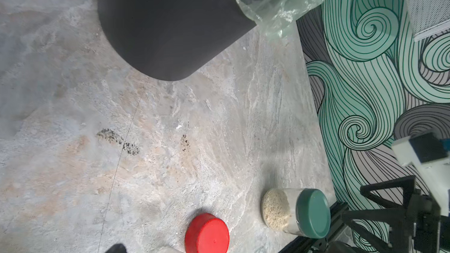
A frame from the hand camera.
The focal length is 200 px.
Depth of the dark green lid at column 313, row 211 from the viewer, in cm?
approximately 36.0 centimeters

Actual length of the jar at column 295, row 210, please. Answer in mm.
approximately 130 millimeters

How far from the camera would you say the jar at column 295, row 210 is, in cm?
approximately 37.0 centimeters

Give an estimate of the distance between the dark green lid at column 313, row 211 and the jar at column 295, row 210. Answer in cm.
approximately 3.1 centimeters

